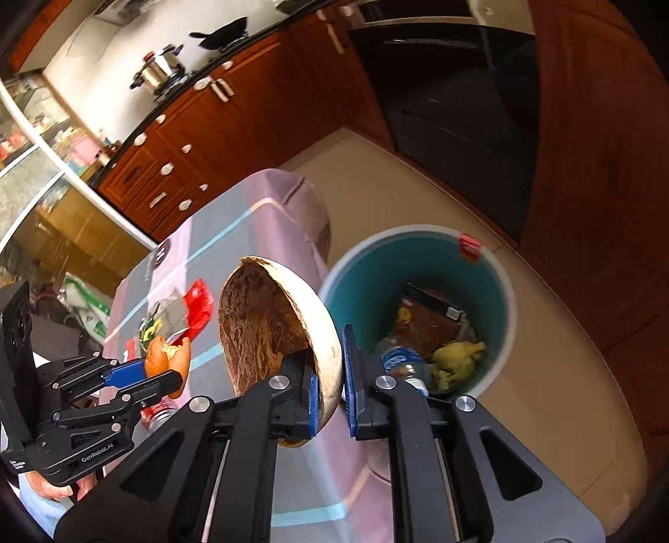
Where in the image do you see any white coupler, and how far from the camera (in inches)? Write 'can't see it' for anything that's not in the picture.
can't see it
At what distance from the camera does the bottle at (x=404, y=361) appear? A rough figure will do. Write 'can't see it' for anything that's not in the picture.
~11 inches
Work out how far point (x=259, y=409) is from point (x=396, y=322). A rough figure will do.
~14 inches
